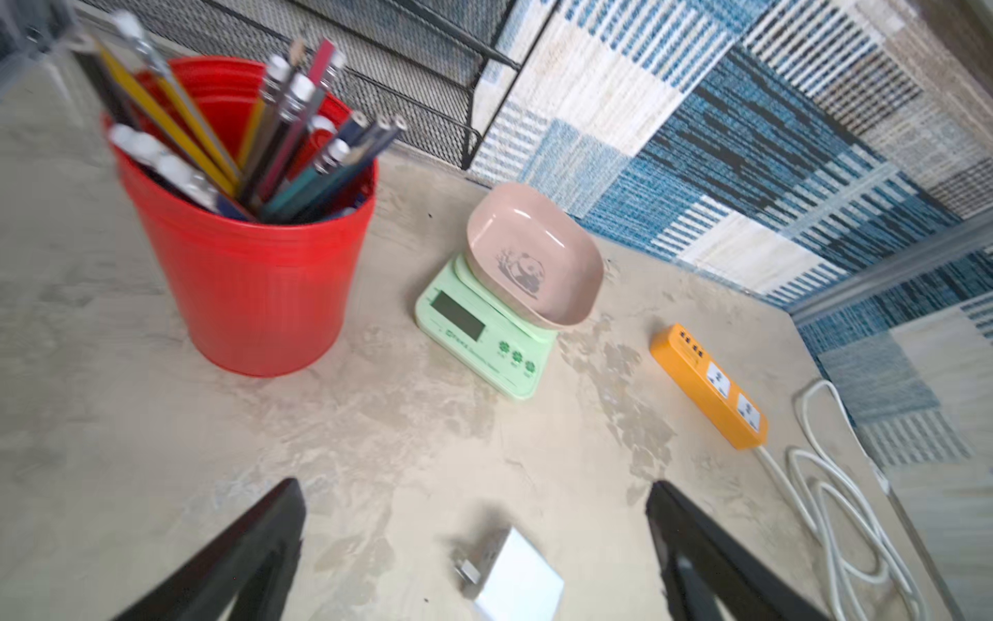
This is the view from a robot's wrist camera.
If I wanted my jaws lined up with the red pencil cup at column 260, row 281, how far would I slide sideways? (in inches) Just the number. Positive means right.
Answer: -4.0
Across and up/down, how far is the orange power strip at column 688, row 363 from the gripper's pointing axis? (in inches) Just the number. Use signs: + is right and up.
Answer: +9.8, -6.4
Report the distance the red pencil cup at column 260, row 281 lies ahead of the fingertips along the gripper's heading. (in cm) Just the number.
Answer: 8.5
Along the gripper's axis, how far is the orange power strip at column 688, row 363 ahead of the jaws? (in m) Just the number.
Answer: 0.278
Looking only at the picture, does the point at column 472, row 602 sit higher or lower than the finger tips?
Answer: lower
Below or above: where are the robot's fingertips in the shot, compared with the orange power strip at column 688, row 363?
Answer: below
